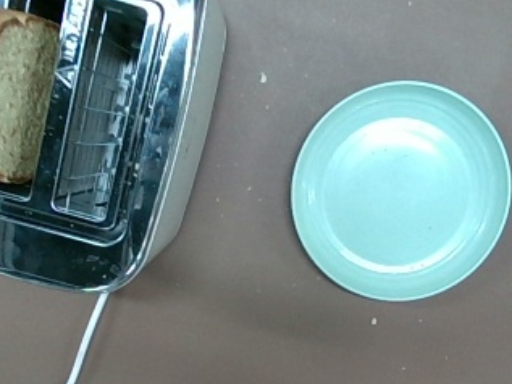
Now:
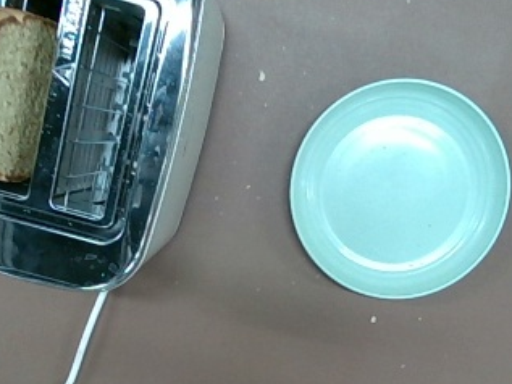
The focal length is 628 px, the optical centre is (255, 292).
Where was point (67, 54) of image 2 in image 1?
[69, 55]
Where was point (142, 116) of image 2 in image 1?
[144, 118]
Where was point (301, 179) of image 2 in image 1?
[302, 181]
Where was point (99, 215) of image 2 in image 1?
[100, 217]
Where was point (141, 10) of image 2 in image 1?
[143, 12]
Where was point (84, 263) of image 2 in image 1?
[86, 265]
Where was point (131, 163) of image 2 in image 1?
[133, 165]
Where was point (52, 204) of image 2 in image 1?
[54, 205]
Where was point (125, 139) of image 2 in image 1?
[127, 141]
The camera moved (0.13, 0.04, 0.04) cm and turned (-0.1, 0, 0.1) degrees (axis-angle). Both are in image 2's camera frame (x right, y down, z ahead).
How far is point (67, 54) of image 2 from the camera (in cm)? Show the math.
Match in image 1: (69, 55)
Lens distortion: small
Without the rotation = (69, 55) rotated by (0.1, 0, -0.1) degrees = (68, 54)
Parallax in x = 68 - 67 = 1 px, too small to triangulate
Depth by eye ≈ 39.1 cm
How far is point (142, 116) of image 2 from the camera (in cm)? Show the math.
Match in image 1: (144, 118)
Lens distortion: small
Without the rotation = (144, 118) rotated by (0.1, 0, -0.1) degrees = (144, 117)
Parallax in x = 144 - 142 = 2 px, too small to triangulate
Depth by eye ≈ 40.0 cm
